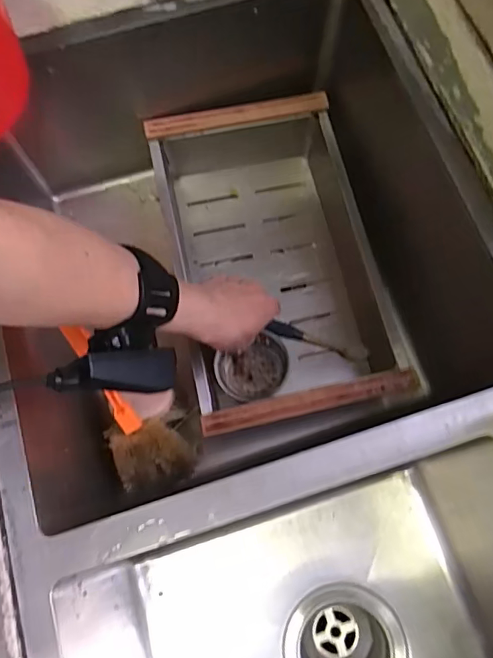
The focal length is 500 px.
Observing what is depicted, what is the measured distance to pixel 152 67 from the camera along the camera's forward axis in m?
0.490

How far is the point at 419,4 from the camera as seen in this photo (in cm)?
44.8

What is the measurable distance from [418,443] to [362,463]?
0.039 metres

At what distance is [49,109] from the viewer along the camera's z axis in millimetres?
496

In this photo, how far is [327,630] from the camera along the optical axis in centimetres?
52.5

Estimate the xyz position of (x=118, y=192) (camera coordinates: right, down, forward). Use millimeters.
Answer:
(-154, -164, 606)

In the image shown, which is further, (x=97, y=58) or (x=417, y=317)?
(x=417, y=317)

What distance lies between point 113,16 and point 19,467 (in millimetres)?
385

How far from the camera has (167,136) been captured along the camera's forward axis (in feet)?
1.800

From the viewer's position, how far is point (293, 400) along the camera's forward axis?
0.456 metres

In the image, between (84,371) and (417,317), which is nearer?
(84,371)

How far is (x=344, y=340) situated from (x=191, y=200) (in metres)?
0.243

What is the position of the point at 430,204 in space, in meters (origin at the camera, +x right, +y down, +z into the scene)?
(0.278, -0.188, 0.762)

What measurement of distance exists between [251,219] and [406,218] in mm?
315

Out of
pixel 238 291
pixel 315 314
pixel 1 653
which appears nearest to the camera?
pixel 1 653

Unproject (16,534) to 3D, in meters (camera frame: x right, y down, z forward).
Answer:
(-0.146, 0.131, 0.321)

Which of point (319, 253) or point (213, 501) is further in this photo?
point (319, 253)

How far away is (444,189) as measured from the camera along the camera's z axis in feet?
2.418

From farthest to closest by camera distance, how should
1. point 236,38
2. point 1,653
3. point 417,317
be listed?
point 417,317
point 236,38
point 1,653

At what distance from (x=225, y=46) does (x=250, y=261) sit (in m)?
0.218

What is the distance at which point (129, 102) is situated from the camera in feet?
1.694

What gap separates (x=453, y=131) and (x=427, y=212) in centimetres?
38.0

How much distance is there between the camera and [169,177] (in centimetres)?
60.6
